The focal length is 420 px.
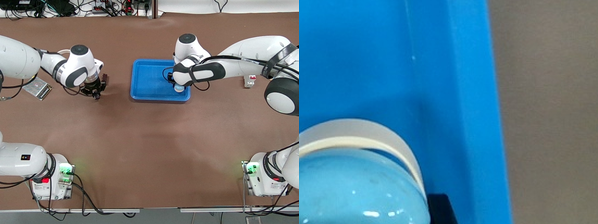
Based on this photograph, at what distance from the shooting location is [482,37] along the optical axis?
14.7cm

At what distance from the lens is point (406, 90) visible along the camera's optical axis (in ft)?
0.571

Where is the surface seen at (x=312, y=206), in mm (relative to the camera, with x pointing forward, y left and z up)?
(117, 38, -27)

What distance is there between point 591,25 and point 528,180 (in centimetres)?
7.4

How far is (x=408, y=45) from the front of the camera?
0.168 meters

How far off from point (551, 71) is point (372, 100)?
78 mm

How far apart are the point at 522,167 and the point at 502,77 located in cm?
4.4

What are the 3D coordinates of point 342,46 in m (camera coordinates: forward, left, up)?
(0.163, 0.042, 0.026)

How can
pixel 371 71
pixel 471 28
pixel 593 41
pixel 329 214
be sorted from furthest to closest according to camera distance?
pixel 593 41 > pixel 371 71 > pixel 471 28 > pixel 329 214

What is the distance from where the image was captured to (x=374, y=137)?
142 mm

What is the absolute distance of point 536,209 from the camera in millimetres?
211

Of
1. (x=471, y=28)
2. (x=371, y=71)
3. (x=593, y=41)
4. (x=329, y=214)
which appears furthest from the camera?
(x=593, y=41)

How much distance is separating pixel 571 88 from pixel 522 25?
37 mm

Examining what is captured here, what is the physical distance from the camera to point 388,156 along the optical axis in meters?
0.143

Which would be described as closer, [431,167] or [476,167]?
[476,167]

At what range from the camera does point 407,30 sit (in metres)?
0.166

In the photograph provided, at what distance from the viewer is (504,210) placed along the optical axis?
0.171 meters

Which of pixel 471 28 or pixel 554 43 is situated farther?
pixel 554 43

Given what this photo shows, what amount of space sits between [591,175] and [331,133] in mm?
127

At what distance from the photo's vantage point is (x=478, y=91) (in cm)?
15.3

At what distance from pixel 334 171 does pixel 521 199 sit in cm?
11.0

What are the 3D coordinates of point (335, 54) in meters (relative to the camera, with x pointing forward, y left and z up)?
(0.163, 0.045, 0.023)
